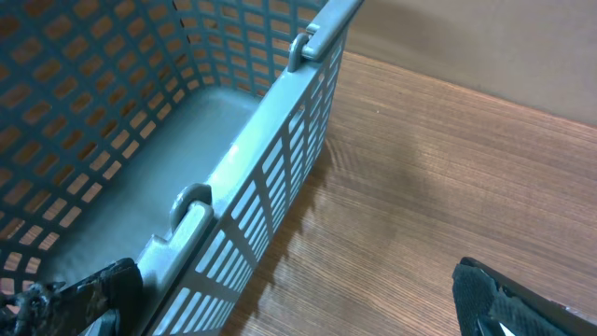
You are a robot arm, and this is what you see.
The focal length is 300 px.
With the gripper as reference, the basket near column 131, row 74 sits to the left.
From the hand camera's perspective, the basket near column 131, row 74 is offset from the gripper centerline by 13 millimetres up.
